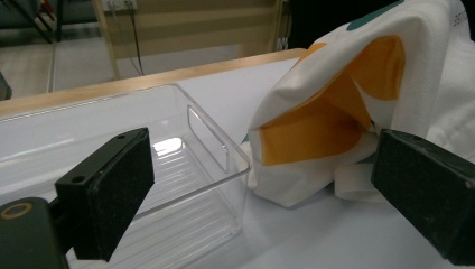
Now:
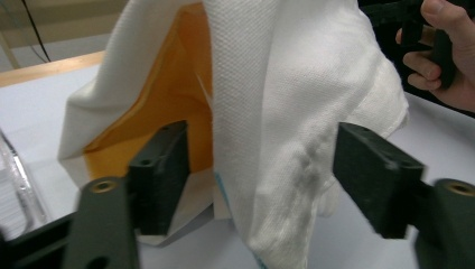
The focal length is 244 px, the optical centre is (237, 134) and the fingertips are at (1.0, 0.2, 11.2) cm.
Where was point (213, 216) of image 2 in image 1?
[333, 192]
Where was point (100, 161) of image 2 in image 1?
[267, 136]
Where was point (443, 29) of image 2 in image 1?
out of view
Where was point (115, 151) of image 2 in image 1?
[275, 131]
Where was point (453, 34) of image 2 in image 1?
out of view
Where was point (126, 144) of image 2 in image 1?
[281, 127]
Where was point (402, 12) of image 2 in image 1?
out of view
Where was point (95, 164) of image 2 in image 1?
[265, 137]
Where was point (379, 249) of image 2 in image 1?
out of view
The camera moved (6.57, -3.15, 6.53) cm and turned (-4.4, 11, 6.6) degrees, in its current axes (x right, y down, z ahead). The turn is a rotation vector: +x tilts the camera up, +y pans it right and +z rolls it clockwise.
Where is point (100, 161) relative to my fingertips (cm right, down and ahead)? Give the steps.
Same point in image 1: (267, 136)
Lens distortion: small
Corrected for the turn = (267, 136) rotated by (4.4, -11, -6.6) degrees = (219, 116)
Shift in x = 219 - 100 = 119 px
Pixels from centre = 219 - 237 = -18 px
Depth = (focal length · move right - pixels from centre · move ahead) / shift = (244 · 6.57 - (-18) · 6.53) / 119 = (1603.08 - (-117.54)) / 119 = 1720.62 / 119 = 14.5 cm
Right of the camera = (x - centre x) · depth / focal length = (100 - 237) · 14.5 / 244 = -8.1 cm
Down from the camera = (y - centre y) · depth / focal length = (161 - 134) · 14.5 / 244 = 1.6 cm
From the fingertips = (right, down, depth) - fingertips = (-8.1, 1.6, 14.5) - (1.0, 0.2, 11.2) = (-9.1, 1.4, 3.3) cm
Is that point where the fingertips would close? no
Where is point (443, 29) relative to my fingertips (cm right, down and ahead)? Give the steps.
Same point in image 1: out of view, so can't triangulate
Depth by eye ≈ 23.8 cm
Right of the camera ≈ 20.3 cm
Down from the camera ≈ -10.3 cm
From the fingertips = (right, down, depth) - fingertips = (20.3, -10.3, 23.8) - (1.0, 0.2, 11.2) = (19.3, -10.5, 12.6) cm
Is that point where the fingertips would close? no
